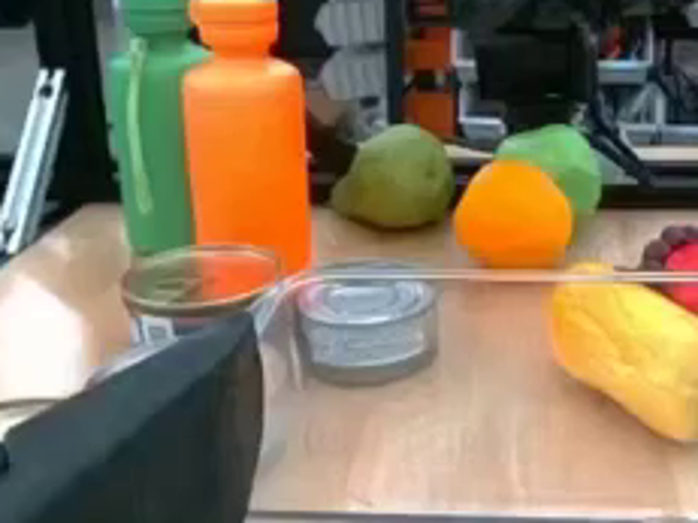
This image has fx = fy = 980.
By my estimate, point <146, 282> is 538 mm from the camera.
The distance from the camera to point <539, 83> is 703 mm.
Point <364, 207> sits 715 mm from the camera.
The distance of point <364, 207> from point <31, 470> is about 644 mm.
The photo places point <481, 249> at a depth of 616 mm.
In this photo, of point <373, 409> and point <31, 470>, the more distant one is point <373, 409>.
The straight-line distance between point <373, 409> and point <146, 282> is 143 mm.
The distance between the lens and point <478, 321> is 563 mm.
